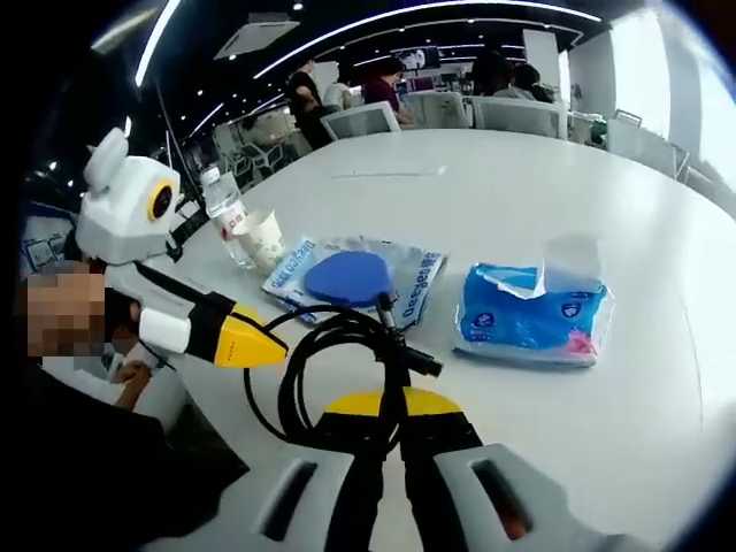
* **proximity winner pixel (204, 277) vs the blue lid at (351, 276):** blue lid at (351, 276)
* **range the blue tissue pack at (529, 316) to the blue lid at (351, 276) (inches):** 7.9
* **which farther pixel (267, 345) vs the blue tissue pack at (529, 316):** blue tissue pack at (529, 316)
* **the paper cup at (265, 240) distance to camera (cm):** 30.7
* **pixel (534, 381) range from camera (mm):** 173
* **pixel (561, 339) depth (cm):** 16.3
